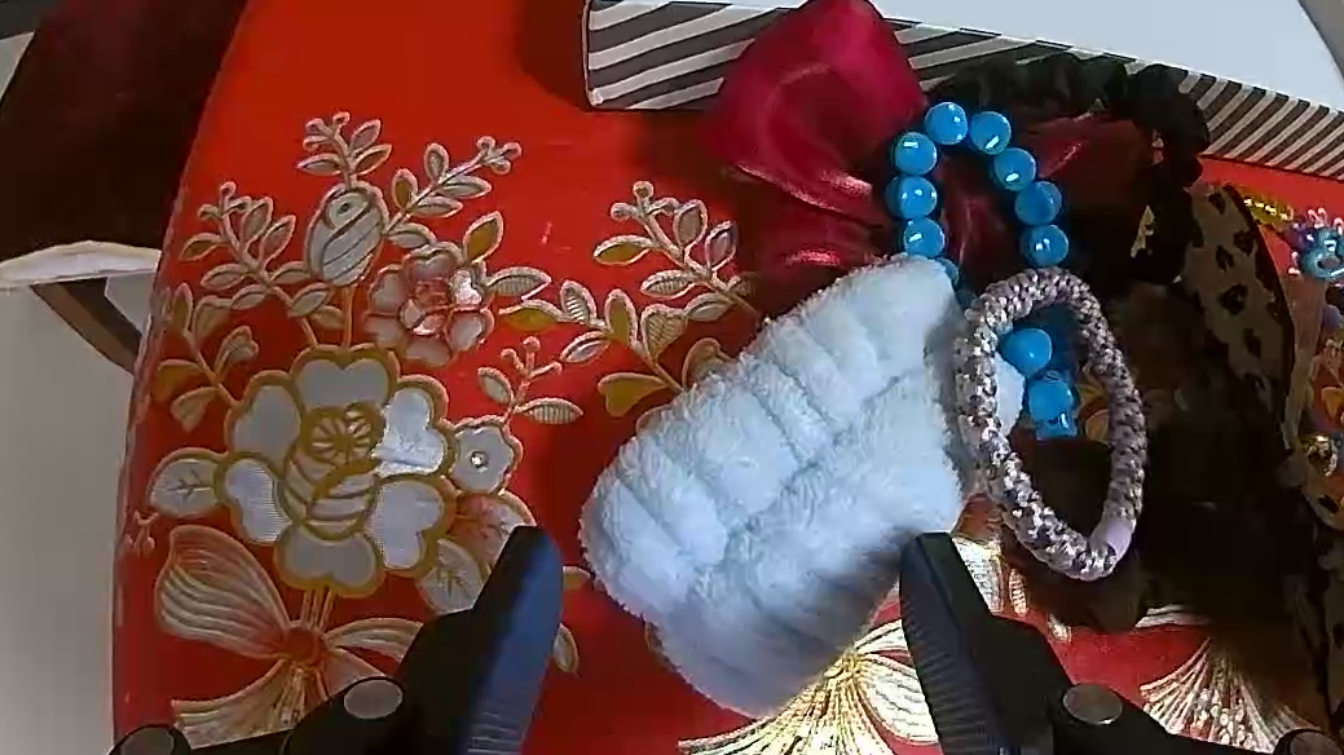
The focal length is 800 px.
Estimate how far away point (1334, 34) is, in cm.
26.2
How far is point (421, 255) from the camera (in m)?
0.17
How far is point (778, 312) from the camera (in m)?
0.17
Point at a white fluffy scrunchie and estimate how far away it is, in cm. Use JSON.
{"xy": [778, 475], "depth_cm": 12.0}
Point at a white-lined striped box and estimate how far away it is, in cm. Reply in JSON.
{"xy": [1010, 54], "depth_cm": 16.8}
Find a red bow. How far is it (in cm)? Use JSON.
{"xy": [816, 100], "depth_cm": 15.5}
